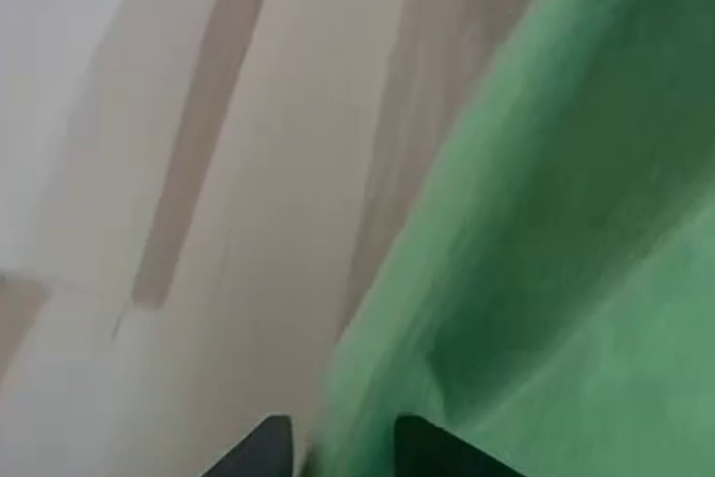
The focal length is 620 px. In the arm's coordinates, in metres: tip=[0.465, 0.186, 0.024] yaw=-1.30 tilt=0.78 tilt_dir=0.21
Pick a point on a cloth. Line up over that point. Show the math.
Cloth: pixel (623, 317)
Going straight down, the gripper lands at: (324, 470)
Error right in the image ≈ 0.079 m
Error up in the image ≈ 0.040 m
Image right, in the arm's axes = (cos(yaw), sin(yaw)) = (cos(-1.30), sin(-1.30)) = (0.267, -0.964)
Image up, in the arm's axes = (-sin(yaw), cos(yaw)) = (0.964, 0.267)
Move = error right × image right + error up × image up = 0.079 × (0.267, -0.964) + 0.040 × (0.964, 0.267) = (0.060, -0.065) m
Goal = tip + move = (0.465, 0.186) + (0.060, -0.065) = (0.525, 0.121) m
Distance to move = √(0.060² + (-0.065)²) = 0.088 m
Already lined up (within 0.02 m)? 0.088 ≥ 0.02, so no
